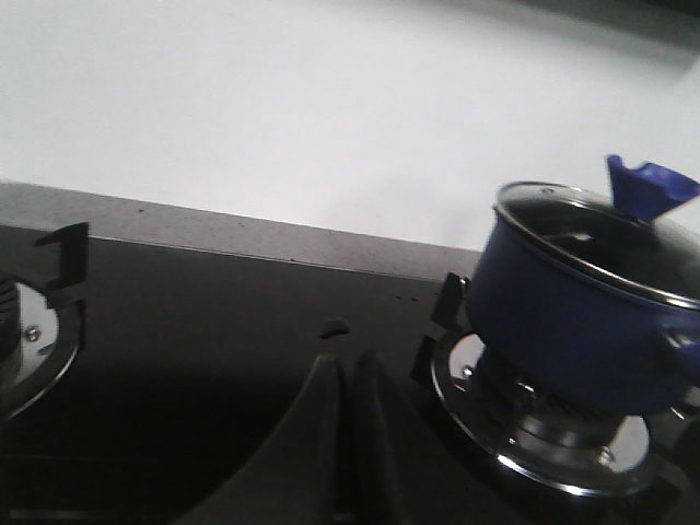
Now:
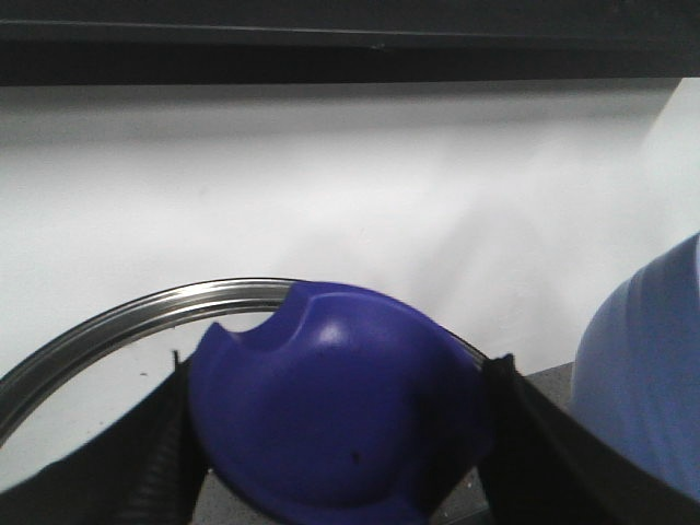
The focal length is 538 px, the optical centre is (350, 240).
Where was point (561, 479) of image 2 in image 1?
on the gripper
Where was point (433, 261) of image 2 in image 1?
[488, 121]
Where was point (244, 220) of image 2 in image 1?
[374, 40]
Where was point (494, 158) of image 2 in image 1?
[545, 52]
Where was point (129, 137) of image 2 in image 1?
out of view
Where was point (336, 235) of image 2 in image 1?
[426, 73]
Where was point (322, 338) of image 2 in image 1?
out of view
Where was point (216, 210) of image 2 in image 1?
[360, 27]
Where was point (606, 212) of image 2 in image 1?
[631, 131]
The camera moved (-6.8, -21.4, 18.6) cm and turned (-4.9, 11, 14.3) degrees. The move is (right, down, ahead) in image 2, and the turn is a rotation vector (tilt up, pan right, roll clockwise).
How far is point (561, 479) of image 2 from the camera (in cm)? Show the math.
In image 1: it moves with the camera, so can't triangulate
Depth by eye ≈ 7.4 cm
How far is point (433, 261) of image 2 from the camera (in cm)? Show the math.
In image 1: (488, 121)
Lens distortion: small
Corrected for the turn = (488, 121) rotated by (4.9, -11, -14.3) degrees = (346, 58)
Disparity in y = 58 - 261 = -203 px
Pixels from centre = 58 - 240 = -182 px
Depth = (focal length · move down - pixels from centre · move ahead) / disparity = (538 · (-21.4) - (-182) · 18.6) / (-203) = (-11513.2 - (-3385.2)) / (-203) = -8128 / (-203) = 40.0 cm
